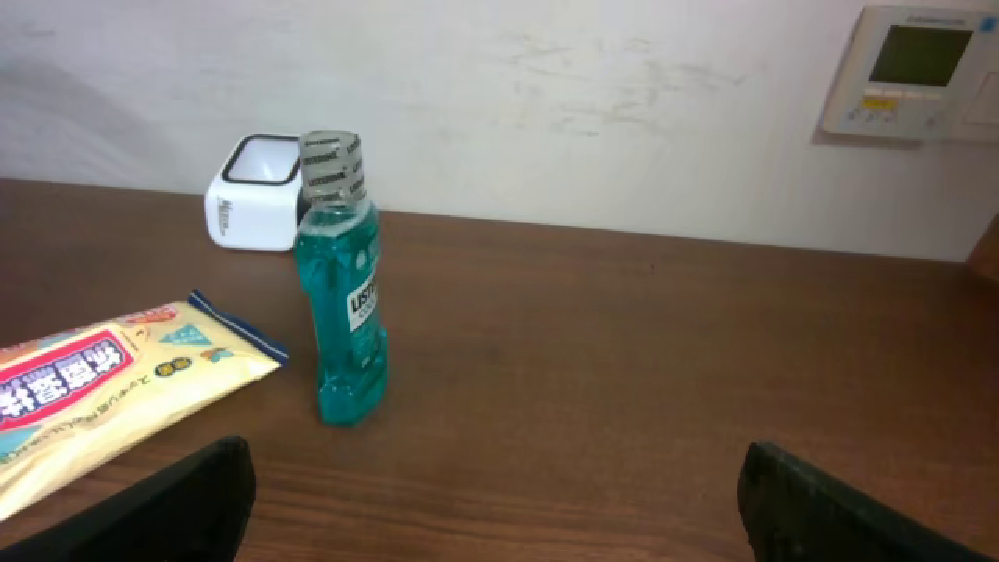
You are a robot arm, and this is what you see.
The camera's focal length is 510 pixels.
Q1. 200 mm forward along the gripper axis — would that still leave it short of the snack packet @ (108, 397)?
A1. no

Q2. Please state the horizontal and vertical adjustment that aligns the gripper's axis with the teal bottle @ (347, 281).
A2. 82 mm to the left, then 45 mm down

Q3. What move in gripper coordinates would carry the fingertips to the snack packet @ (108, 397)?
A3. 220 mm to the left, then 108 mm down, then 157 mm forward

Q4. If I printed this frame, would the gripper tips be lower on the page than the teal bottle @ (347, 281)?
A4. yes

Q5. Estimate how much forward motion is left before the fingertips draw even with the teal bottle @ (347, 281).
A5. 179 mm

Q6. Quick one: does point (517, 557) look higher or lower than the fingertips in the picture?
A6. lower

